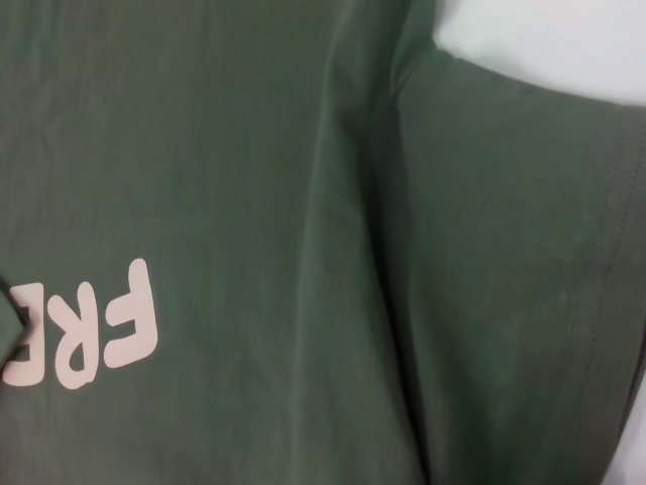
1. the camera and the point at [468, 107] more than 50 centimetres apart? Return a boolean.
false
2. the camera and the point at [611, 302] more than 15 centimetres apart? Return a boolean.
true
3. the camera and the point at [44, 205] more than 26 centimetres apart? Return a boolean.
true
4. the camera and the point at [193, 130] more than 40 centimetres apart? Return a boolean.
false
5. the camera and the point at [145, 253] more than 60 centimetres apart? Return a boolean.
false
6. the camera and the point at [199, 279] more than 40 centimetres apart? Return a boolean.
false
